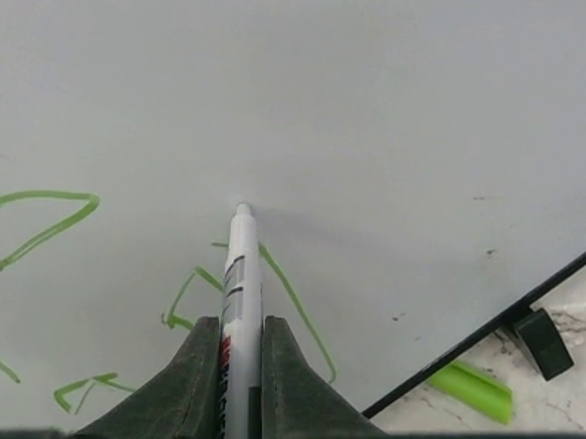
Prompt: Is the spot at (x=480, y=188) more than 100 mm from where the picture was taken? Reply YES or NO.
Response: YES

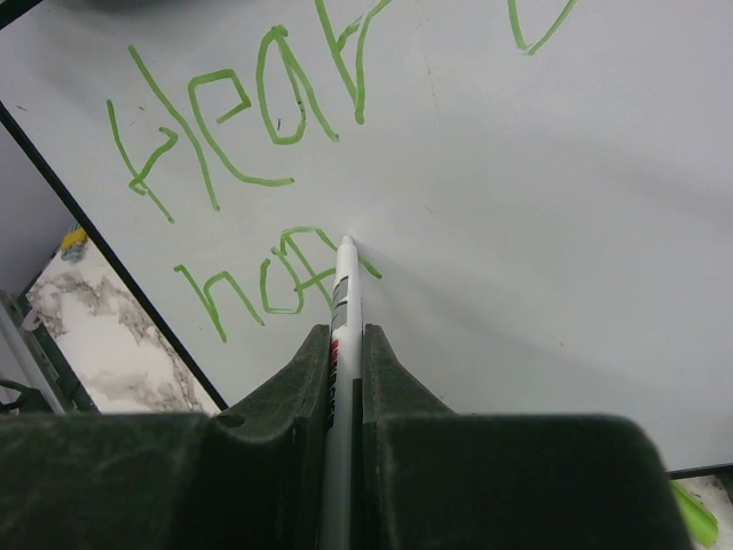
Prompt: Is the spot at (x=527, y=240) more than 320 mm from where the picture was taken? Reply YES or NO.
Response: NO

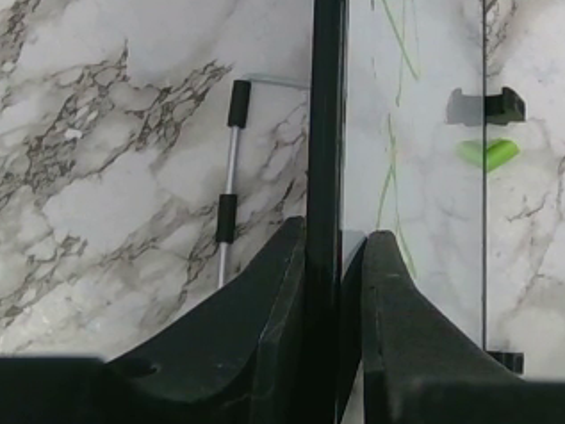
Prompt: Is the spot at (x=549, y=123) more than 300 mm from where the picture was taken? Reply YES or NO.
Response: YES

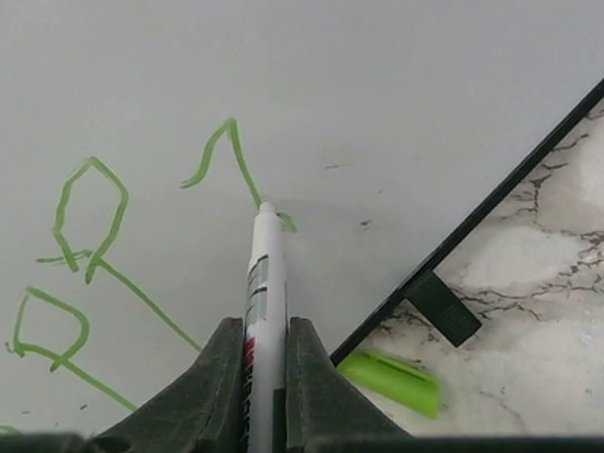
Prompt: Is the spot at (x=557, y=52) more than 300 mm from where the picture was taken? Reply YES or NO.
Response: NO

